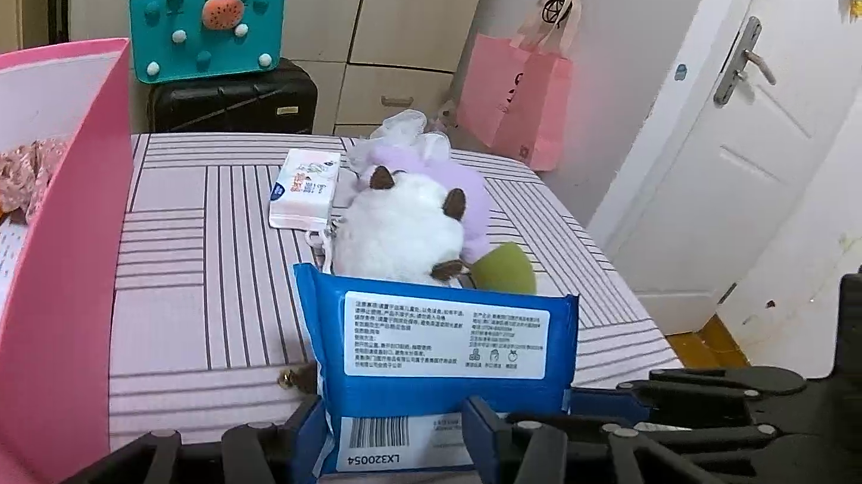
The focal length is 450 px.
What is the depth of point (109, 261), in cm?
21.2
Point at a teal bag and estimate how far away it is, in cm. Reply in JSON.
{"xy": [202, 21], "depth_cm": 64.9}
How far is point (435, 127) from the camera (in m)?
1.21
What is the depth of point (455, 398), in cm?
17.1
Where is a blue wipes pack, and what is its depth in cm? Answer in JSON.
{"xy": [400, 354], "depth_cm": 16.5}
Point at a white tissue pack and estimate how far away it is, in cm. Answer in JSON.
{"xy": [301, 196], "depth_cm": 28.9}
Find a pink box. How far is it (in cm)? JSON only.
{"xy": [40, 427], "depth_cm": 9.2}
